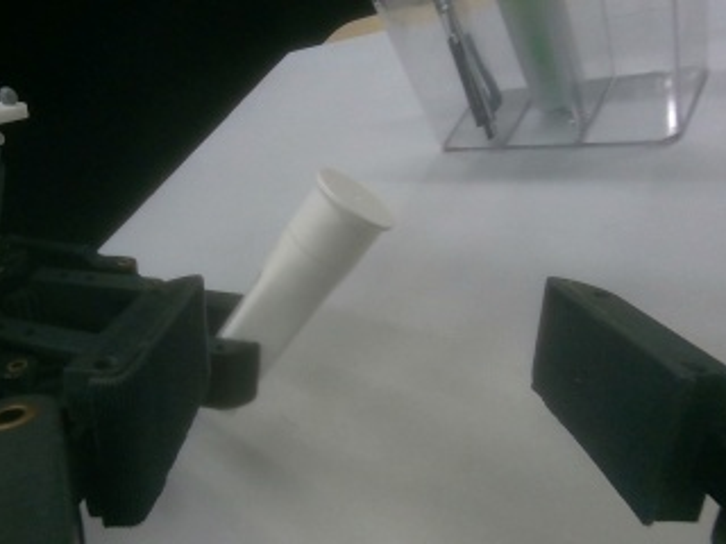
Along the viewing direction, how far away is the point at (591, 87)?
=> Maybe 9.1 in.
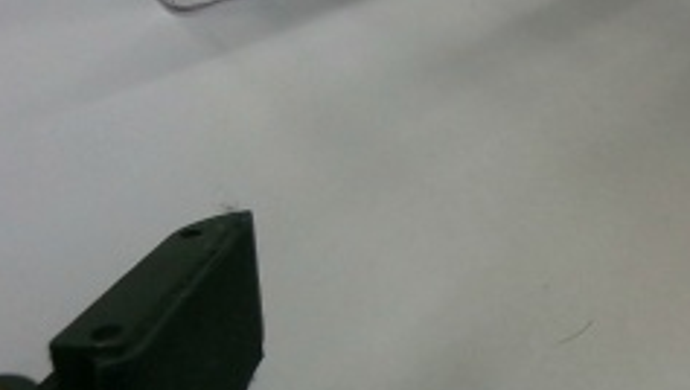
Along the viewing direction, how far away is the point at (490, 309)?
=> Maybe 7.0 in.
